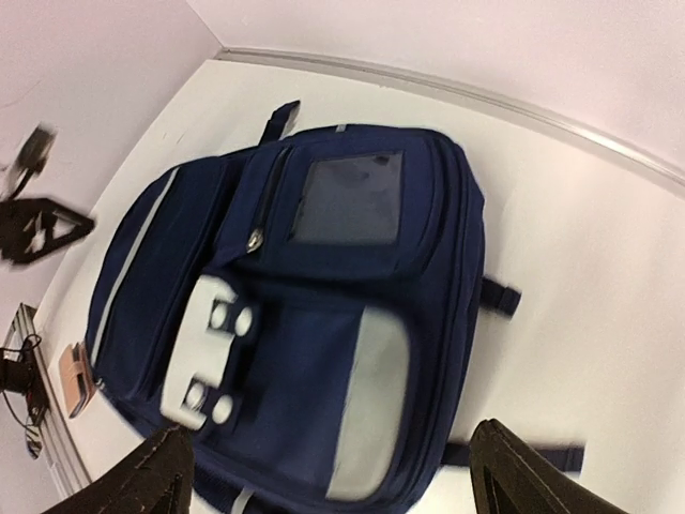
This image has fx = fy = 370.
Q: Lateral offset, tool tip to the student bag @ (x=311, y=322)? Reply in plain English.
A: Just about 16 mm left.
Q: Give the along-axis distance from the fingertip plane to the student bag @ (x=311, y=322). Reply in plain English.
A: I'd say 125 mm.
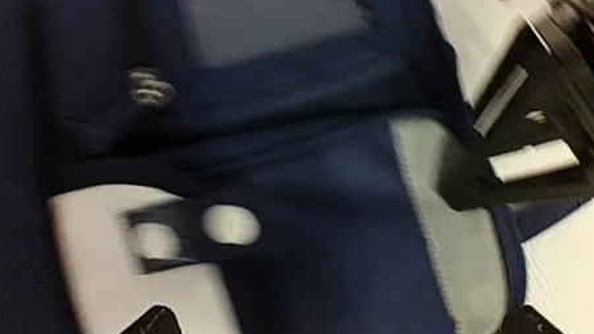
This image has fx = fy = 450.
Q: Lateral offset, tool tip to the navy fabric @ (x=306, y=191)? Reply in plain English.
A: Just about 17 mm left.
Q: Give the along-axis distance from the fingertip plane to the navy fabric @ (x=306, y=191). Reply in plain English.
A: I'd say 86 mm.
